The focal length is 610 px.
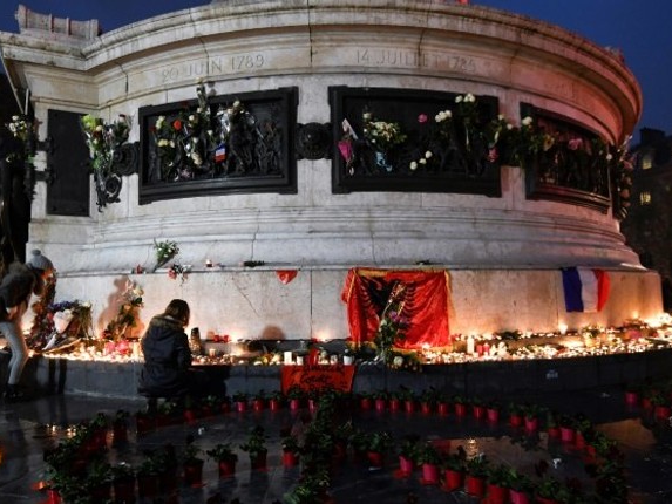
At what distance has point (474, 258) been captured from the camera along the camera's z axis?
1093cm

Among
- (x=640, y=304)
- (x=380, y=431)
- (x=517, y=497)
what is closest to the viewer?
(x=517, y=497)

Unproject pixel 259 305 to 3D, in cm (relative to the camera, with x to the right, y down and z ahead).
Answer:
(-126, 88, 1011)

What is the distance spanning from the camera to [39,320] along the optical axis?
36.3 ft

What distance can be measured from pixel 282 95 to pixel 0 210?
6734 mm

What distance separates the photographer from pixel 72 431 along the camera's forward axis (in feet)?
22.9

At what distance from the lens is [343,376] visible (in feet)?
27.6

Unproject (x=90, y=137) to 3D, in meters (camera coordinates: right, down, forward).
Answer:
(-5.24, -2.44, 13.03)

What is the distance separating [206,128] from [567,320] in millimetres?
7574

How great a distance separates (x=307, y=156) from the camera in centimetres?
1120

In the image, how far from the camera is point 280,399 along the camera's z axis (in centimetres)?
799

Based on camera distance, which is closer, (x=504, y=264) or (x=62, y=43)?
(x=504, y=264)

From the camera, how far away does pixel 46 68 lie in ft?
43.4

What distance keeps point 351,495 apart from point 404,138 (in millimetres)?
7426

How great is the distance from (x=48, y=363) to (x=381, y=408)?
5.21 meters

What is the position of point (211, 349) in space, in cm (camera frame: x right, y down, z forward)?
(-201, 158, 986)

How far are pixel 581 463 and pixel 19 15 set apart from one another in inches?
549

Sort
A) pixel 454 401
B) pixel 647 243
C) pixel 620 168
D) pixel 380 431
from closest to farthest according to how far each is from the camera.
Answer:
pixel 380 431
pixel 454 401
pixel 620 168
pixel 647 243

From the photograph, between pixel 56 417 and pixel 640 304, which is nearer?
pixel 56 417

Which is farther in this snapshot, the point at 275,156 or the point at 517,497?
the point at 275,156

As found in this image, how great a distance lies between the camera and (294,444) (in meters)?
5.64

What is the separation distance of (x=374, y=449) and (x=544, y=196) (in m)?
8.50

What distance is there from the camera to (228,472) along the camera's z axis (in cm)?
537
